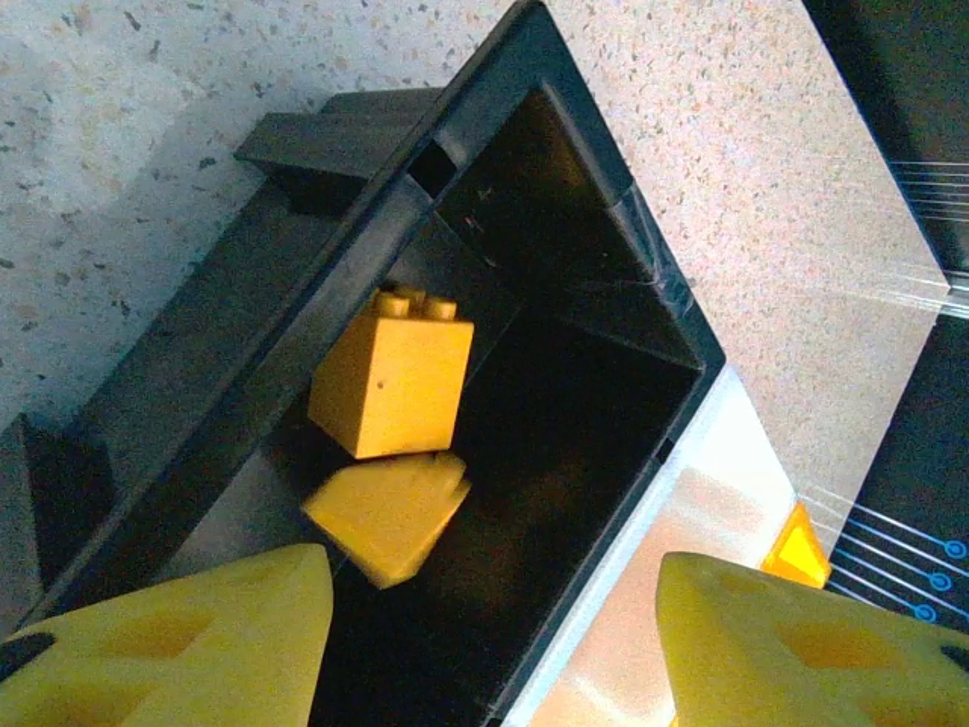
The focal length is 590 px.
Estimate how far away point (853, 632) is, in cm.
6.7
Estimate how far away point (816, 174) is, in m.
0.344
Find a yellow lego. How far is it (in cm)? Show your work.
Location: (388, 508)
Opposite edges: (347, 550), (447, 454)
Span in pixels = sqrt((447 - 347)^2 + (550 - 454)^2) = 139 px
True span ≈ 3.9 cm
Depth = focal length * true span / span in pixels = 590 * 3.9 / 139 = 16.6 cm
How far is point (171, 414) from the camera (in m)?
0.111
